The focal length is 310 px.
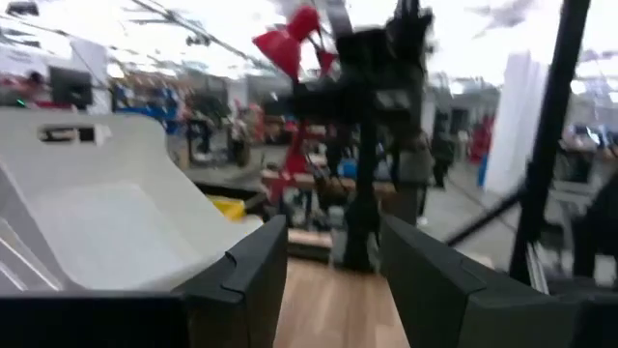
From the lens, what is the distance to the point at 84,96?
12.223 feet

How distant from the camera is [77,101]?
3697 millimetres

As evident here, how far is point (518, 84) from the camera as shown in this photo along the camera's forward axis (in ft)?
13.565

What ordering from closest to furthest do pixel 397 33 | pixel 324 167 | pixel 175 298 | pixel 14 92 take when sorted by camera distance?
pixel 175 298 → pixel 397 33 → pixel 324 167 → pixel 14 92

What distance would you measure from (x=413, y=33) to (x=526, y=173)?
47.0 centimetres

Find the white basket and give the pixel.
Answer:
(97, 213)

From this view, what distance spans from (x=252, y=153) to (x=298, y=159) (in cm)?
476.3

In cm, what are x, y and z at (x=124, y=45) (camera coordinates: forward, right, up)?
(465.6, -281.3, 196.2)

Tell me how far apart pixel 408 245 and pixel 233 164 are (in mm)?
5310

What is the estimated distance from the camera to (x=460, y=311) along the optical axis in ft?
0.198

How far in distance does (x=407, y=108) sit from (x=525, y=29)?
16.218 feet

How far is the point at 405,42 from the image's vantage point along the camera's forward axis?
364 millimetres

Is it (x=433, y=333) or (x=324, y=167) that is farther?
(x=324, y=167)

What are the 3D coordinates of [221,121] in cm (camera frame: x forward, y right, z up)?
(515.3, -147.5, 90.8)

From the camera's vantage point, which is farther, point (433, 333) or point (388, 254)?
point (388, 254)

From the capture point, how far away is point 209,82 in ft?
16.445

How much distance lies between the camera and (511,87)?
4.196 metres

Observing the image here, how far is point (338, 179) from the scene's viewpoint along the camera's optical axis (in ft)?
5.853
